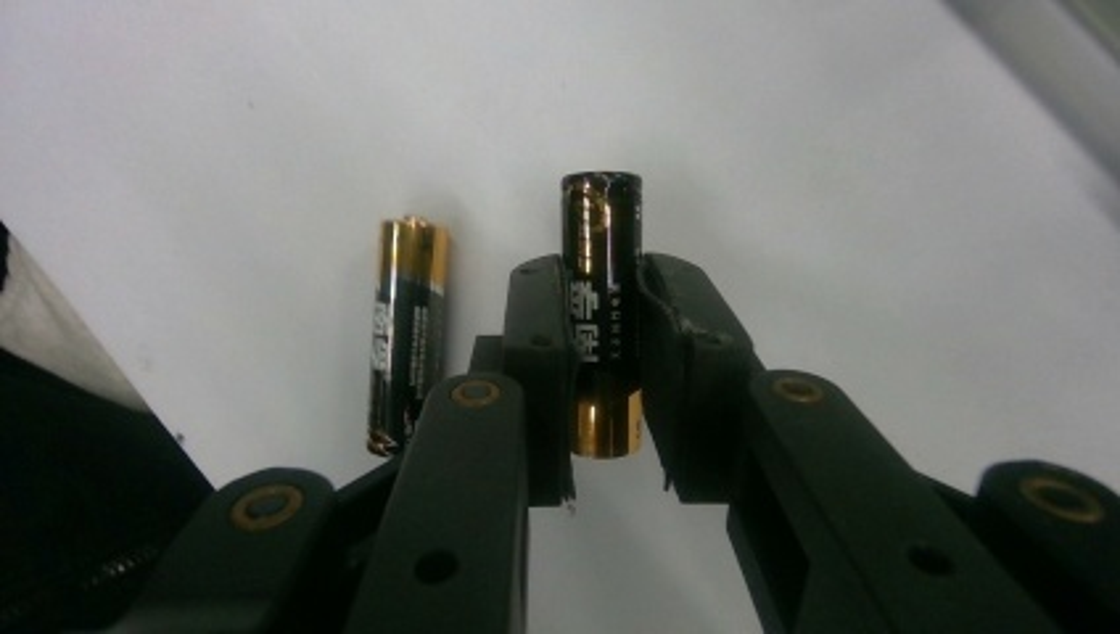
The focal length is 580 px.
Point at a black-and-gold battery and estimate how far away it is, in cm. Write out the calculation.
Location: (405, 357)
Edge pixels: (372, 335), (443, 339)
Size in the image = √((443 − 372)² + (339 − 335)²) = 71 px
Physical size ≈ 1.4 cm
Depth = focal length × physical size / size in the image = 580 × 1.4 / 71 = 11.4 cm
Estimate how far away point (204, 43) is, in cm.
13.4
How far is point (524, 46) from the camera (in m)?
0.124
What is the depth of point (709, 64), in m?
0.119
